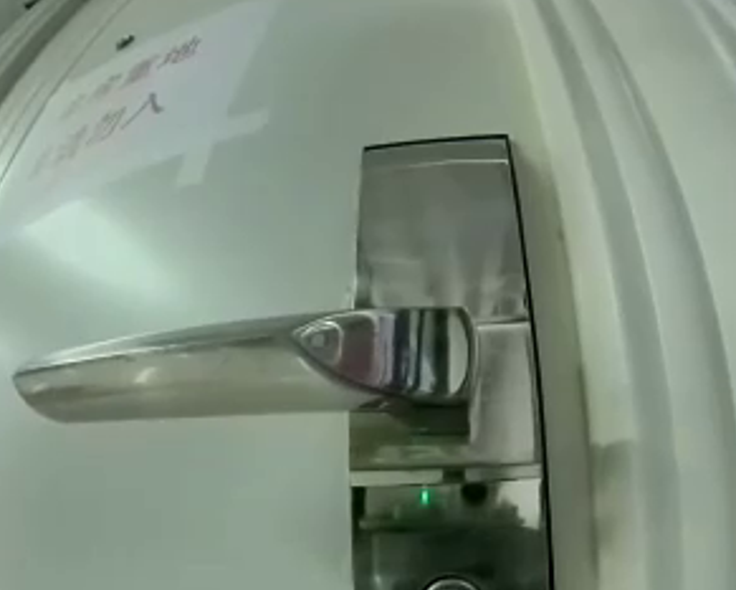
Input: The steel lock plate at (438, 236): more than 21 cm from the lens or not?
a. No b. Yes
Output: a
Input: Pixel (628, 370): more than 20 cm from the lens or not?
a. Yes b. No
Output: b
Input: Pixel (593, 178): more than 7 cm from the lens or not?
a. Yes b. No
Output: a
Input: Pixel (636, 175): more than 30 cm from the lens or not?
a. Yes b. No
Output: b
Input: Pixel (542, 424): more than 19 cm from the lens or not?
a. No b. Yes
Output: a
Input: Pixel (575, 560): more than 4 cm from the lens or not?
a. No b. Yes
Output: b
